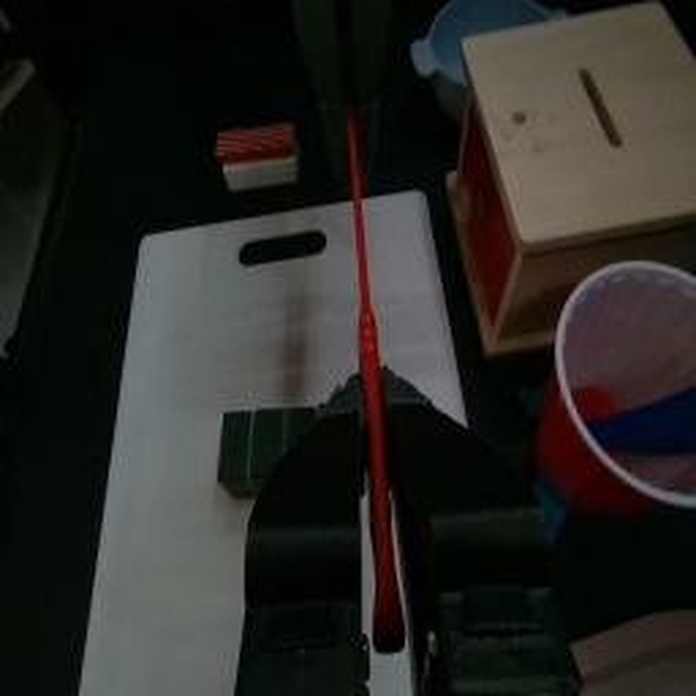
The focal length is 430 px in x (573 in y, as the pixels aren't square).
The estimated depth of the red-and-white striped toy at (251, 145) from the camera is 16 in.
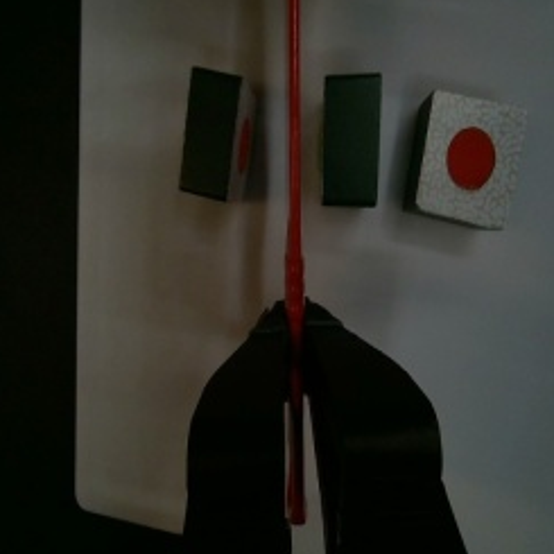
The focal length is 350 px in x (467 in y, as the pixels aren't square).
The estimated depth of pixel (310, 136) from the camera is 7 in.
